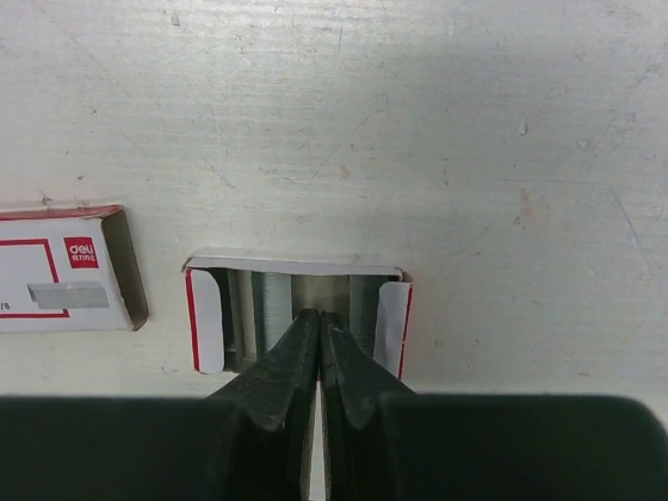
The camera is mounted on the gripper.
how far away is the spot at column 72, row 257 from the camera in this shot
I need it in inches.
5.5 in
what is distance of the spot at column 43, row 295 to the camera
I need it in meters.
0.146 m
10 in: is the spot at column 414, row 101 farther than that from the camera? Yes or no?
no
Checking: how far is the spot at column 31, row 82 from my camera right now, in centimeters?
13.5 cm
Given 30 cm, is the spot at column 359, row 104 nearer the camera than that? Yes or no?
yes
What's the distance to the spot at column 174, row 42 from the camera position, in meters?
0.128 m
